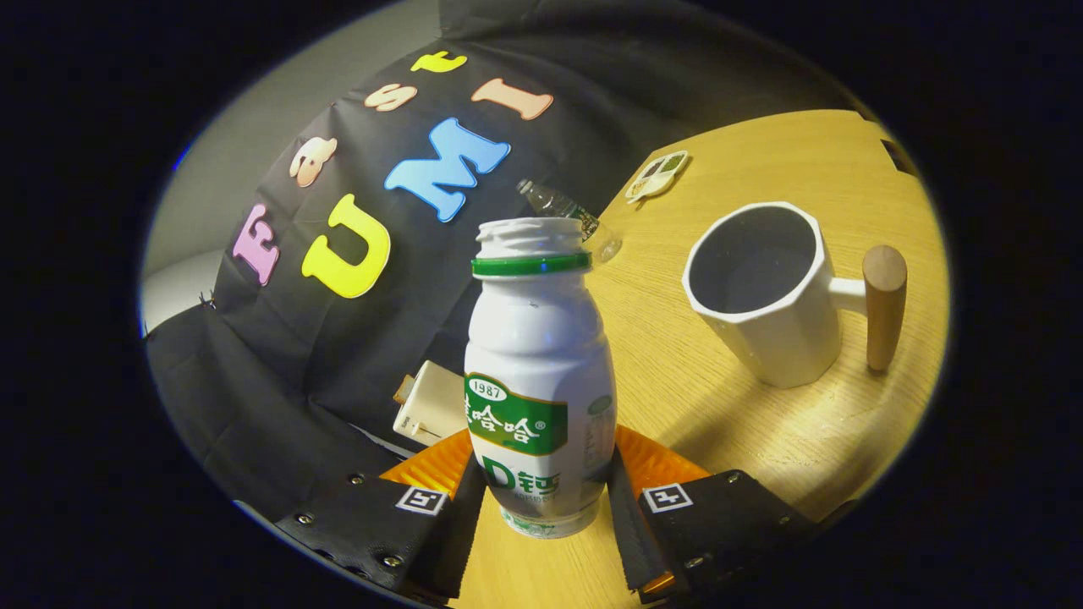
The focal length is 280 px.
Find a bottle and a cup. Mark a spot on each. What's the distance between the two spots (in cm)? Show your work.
Bottle: at (539, 362), depth ≈ 7.7 cm
Cup: at (783, 335), depth ≈ 6.5 cm
Gap in the image plane ≈ 7.8 cm
Depth gap = 7.7 − 6.5 = 1.2 cm
Straight-line distance = √(gap in the image plane² + depth gap²) = √(7.8² + 1.2²) = 7.9 cm
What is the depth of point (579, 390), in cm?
8.0
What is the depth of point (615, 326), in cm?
32.4
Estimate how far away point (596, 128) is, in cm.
73.6
